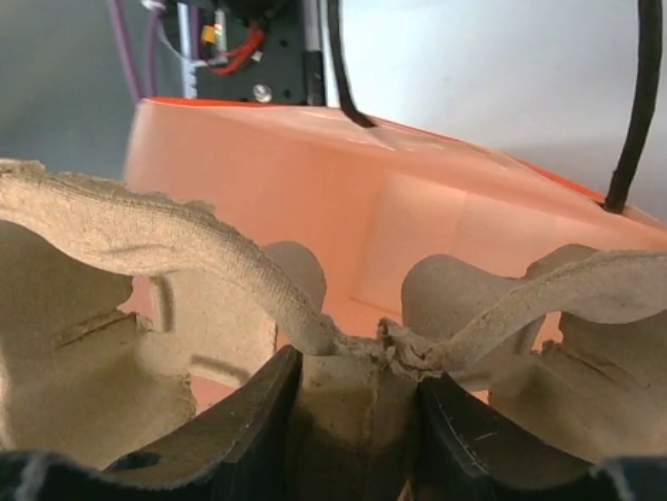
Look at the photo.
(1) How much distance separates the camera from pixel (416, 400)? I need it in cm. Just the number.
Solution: 11.0
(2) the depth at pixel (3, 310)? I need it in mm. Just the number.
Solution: 131
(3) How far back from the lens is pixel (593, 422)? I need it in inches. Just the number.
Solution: 5.6
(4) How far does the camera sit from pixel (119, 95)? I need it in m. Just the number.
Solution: 0.532
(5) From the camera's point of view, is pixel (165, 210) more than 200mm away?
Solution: nope
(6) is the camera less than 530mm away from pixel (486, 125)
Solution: yep
